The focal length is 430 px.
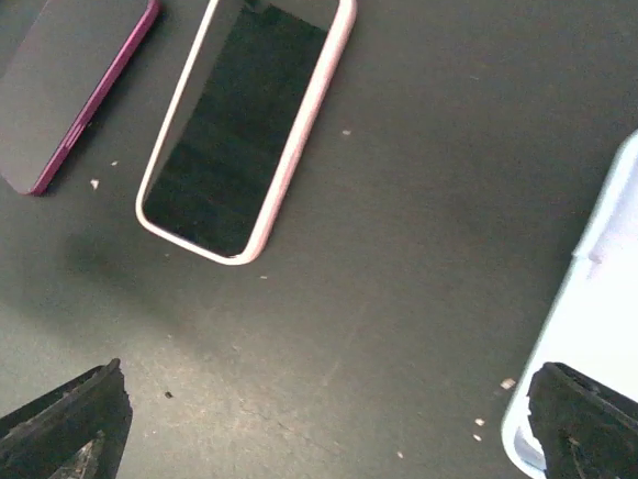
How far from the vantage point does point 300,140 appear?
0.210 meters

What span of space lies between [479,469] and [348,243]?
115mm

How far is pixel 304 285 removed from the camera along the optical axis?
0.213m

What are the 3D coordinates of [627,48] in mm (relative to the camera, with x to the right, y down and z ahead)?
(130, -80, 180)

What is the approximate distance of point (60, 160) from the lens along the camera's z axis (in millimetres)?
258

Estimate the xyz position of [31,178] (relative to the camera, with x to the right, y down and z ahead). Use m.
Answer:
(-0.176, -0.037, 0.258)

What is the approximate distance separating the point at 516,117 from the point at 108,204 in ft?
0.729

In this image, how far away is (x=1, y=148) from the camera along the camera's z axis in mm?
267

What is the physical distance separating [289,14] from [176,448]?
0.234 m

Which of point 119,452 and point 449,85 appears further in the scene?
point 449,85

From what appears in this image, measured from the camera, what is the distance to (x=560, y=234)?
0.182 meters

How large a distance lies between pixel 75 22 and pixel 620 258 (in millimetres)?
313

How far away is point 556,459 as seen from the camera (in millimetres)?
84

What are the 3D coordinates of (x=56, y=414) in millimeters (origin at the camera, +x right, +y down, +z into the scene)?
(-44, 30, 71)

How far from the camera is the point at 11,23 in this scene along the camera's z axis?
281 mm

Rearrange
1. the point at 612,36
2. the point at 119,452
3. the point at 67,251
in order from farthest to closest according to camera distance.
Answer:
the point at 67,251, the point at 612,36, the point at 119,452

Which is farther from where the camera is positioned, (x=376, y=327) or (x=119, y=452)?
(x=376, y=327)

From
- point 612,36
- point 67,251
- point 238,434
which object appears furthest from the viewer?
point 67,251

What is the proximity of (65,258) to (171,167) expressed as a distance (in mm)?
94

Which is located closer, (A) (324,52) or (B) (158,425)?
(A) (324,52)

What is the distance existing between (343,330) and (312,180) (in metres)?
0.075

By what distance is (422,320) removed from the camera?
19.6 cm

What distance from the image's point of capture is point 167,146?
230 mm
